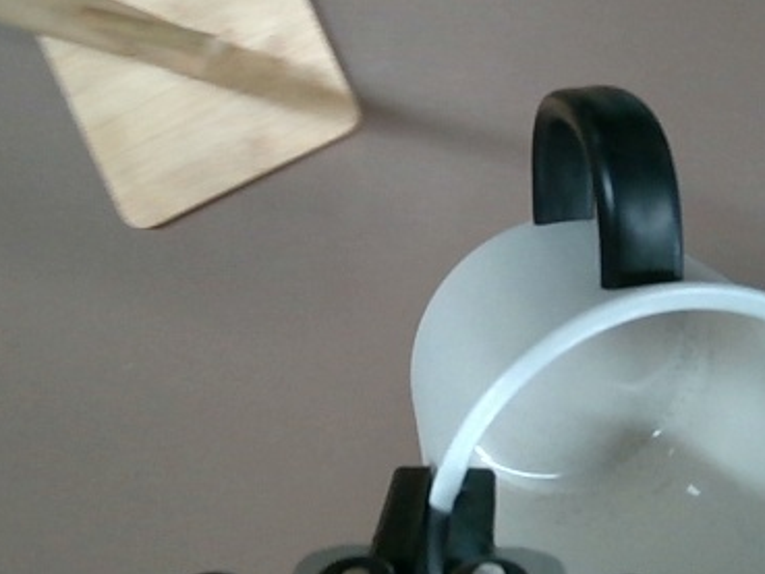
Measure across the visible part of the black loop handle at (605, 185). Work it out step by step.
True size ≈ 3.8 cm
Edges: (603, 87), (609, 286)
Size in the image = √((609 - 603)² + (286 - 87)²) = 199 px
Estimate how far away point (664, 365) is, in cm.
21.6
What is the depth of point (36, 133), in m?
0.504
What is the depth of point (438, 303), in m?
0.191
